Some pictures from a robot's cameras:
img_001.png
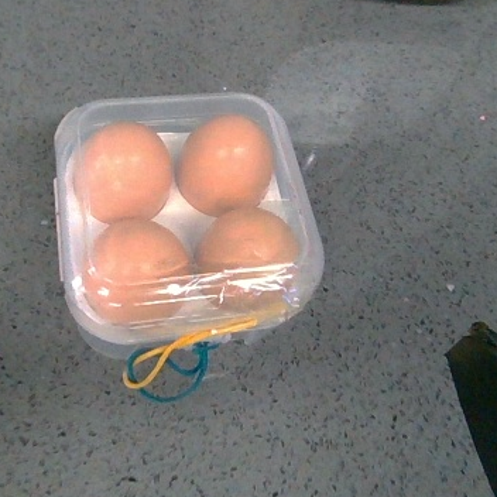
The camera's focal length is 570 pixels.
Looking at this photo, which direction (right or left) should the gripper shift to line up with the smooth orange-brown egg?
Left

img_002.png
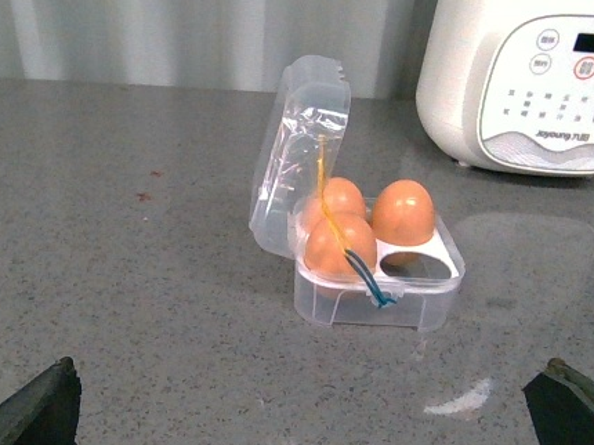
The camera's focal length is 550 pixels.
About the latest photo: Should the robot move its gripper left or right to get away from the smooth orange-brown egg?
Left

